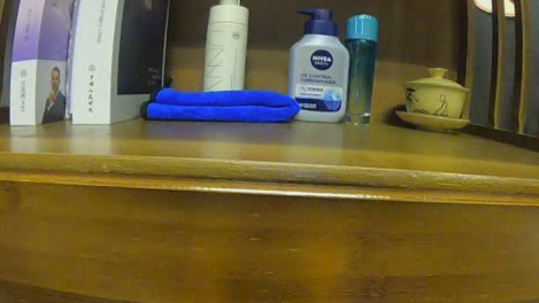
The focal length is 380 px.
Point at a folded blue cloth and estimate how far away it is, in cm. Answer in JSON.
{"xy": [221, 107], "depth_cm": 30.8}
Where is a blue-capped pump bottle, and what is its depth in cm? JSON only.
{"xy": [318, 65], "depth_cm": 34.8}
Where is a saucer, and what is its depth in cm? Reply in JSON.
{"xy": [434, 123], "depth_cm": 38.7}
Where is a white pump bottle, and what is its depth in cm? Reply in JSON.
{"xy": [226, 29], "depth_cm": 34.0}
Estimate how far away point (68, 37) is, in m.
0.277
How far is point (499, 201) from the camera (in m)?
0.145
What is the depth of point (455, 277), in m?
0.153
